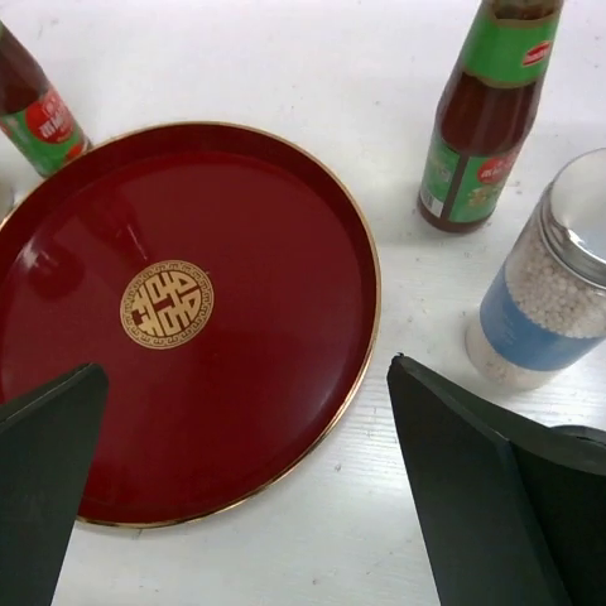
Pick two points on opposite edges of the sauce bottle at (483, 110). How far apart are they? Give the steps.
True size ≈ 5.0 cm
Edges: (439, 99), (533, 123)
Size in the image = √((533 - 439)² + (123 - 99)²) = 97 px
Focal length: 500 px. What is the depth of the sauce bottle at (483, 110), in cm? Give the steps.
Distance from the camera = focal length · true size / size in the image = 500 · 5.0 / 97 = 25.8 cm
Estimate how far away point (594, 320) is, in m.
0.206
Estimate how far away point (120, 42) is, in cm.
49.9
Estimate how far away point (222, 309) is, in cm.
35.3
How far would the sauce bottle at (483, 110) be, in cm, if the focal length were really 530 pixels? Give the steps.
Distance from the camera = focal length · true size / size in the image = 530 · 5.0 / 97 = 27.3 cm
